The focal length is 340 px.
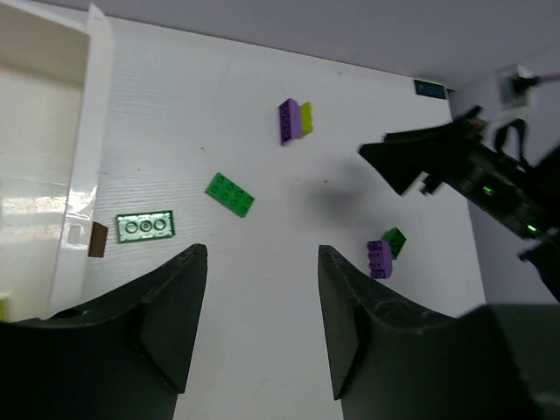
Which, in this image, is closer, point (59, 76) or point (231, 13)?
point (59, 76)

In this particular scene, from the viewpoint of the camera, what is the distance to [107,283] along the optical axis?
383mm

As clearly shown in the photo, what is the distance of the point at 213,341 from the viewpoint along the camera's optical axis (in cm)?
43.3

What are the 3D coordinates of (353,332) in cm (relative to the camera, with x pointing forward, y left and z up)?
(8.0, -1.9, -2.8)

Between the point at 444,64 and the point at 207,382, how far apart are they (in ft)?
2.309

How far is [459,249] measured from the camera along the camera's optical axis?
0.713 meters

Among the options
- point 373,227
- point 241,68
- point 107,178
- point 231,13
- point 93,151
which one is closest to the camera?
point 93,151

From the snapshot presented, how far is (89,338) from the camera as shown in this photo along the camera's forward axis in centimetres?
5.7

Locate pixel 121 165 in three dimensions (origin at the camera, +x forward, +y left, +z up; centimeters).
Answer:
(40.8, 18.2, 5.7)

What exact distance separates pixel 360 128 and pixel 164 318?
1.919ft

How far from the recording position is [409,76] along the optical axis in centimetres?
70.9

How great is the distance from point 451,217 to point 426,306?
0.201 m

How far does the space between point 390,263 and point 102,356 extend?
55.3 cm

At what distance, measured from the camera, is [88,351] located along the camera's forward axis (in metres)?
0.056

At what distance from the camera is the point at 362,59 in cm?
61.7

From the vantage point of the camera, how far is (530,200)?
34.8 cm
